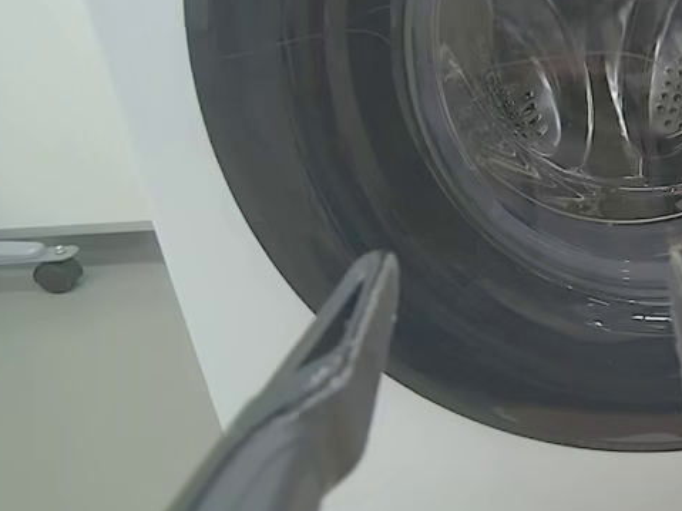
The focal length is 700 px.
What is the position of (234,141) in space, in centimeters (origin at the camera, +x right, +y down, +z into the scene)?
(-5.1, -5.8, 37.7)

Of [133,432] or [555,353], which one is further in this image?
[133,432]

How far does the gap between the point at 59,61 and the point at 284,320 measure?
2.923ft

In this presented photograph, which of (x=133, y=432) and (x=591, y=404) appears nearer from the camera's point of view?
(x=591, y=404)

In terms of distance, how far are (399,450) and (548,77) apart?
0.904 feet

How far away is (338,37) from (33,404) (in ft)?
2.53

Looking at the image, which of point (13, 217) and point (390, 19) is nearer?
point (390, 19)

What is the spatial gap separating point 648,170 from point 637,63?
6.8 centimetres

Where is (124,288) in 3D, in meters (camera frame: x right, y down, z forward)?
(-0.317, 0.049, 1.173)

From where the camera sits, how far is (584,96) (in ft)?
1.31

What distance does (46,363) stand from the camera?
104.3cm

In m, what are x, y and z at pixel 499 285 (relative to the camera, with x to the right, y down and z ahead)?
(0.095, 0.018, 0.415)

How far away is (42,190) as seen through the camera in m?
1.33

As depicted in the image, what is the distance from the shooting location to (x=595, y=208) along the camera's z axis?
416 millimetres

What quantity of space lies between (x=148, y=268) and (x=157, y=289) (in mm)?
65

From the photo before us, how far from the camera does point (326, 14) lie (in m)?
0.35

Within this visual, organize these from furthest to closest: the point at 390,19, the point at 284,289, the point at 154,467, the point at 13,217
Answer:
the point at 13,217, the point at 154,467, the point at 284,289, the point at 390,19

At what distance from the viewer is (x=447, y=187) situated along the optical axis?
1.322 ft

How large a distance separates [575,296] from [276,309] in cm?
18.3

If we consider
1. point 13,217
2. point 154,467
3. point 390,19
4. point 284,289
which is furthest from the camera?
point 13,217

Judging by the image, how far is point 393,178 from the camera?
0.39m

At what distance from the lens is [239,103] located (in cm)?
36.6

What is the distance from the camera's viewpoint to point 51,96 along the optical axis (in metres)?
1.22
